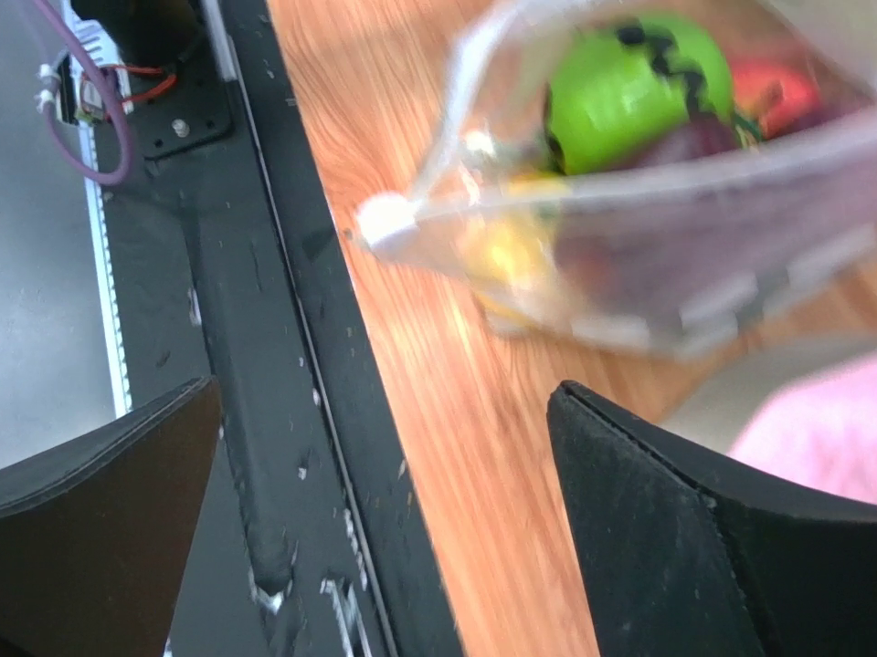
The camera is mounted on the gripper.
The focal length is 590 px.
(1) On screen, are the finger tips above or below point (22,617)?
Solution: above
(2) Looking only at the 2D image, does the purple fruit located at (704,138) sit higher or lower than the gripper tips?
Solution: higher
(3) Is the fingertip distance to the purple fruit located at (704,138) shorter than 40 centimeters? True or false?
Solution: true
